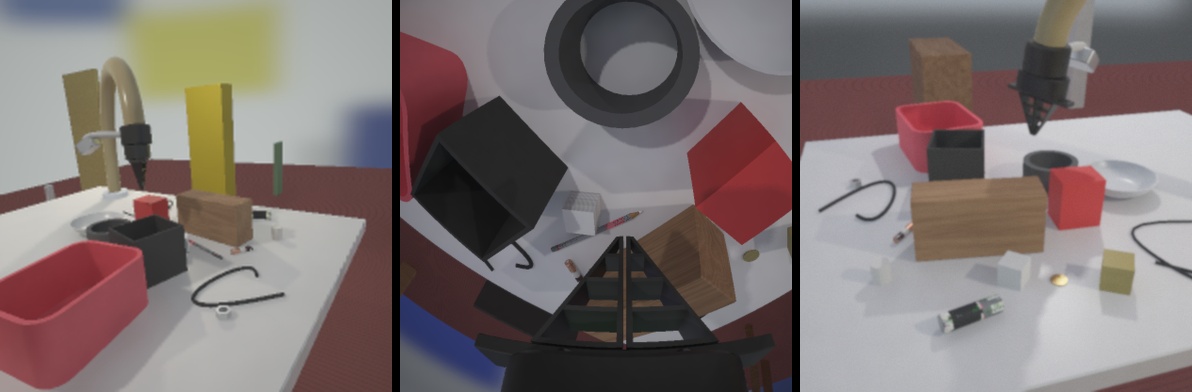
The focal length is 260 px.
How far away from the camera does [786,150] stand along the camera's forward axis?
19.0cm

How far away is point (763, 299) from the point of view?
325 millimetres

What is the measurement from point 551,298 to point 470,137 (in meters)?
0.331

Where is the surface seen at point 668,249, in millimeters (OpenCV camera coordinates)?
(67, 50, 234)

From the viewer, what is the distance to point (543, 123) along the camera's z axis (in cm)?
23.1

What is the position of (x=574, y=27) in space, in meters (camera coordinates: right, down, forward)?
(-0.017, -0.113, 0.151)

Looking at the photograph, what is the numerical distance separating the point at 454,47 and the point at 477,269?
0.366 meters

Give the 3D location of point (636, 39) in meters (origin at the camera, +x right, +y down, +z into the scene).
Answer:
(0.028, -0.118, 0.170)

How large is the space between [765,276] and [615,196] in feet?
0.786

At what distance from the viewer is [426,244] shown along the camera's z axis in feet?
6.252

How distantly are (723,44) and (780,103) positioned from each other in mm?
81

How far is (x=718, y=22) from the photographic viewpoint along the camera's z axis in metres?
0.136

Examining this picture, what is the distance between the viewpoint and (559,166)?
0.802ft

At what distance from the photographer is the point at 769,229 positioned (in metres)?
0.245

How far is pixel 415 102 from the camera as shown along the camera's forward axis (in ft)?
0.533

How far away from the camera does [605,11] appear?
6.35 inches
